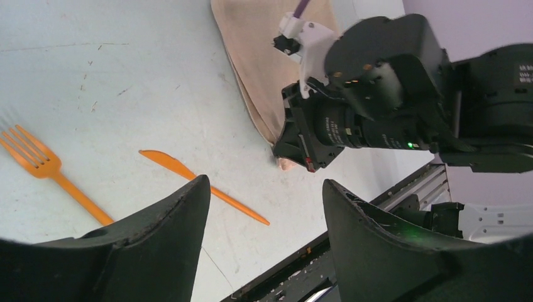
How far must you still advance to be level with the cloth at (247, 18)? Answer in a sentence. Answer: Ignoring sideways offset, the cloth at (247, 18) is ahead of the fingertips along the approach axis by 31.4 cm.
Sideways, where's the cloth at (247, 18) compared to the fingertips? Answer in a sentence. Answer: The lateral shift required before the jaws line up with the cloth at (247, 18) is 2.7 cm left.
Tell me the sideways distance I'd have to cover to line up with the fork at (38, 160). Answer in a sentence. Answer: The left/right gap between the gripper fingers and the fork at (38, 160) measures 19.6 cm left.
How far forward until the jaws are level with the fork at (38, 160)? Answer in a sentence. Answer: The fingertips would draw level with the fork at (38, 160) after a forward move of 6.0 cm.
